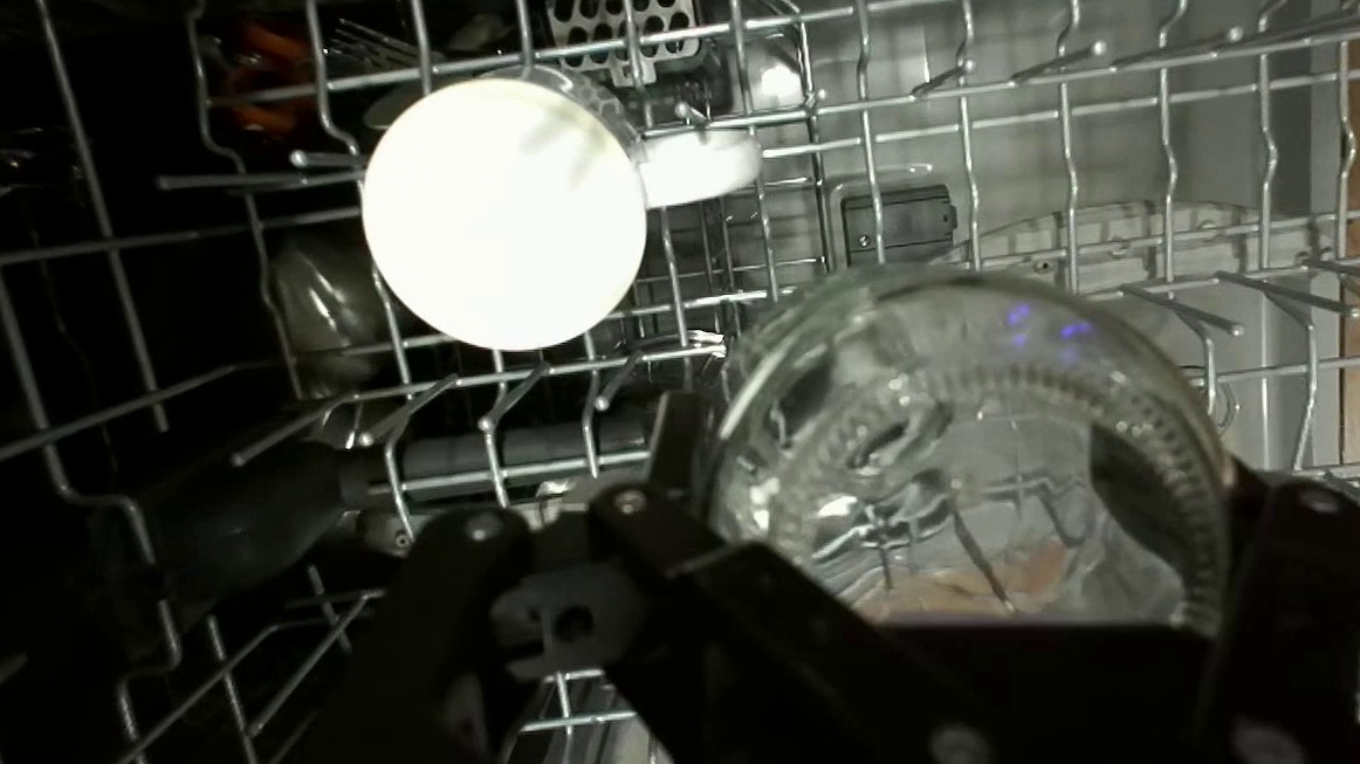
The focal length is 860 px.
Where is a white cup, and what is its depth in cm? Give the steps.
Position in the image: (507, 214)
Edges: (451, 84), (632, 279)
Size in the image = √((632 - 451)² + (279 - 84)²) = 266 px
Real size ≈ 7.4 cm
Distance from the camera = focal length · real size / size in the image = 860 · 7.4 / 266 = 23.9 cm
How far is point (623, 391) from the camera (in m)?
0.371
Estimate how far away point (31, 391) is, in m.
0.273
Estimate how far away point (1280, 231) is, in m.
0.386
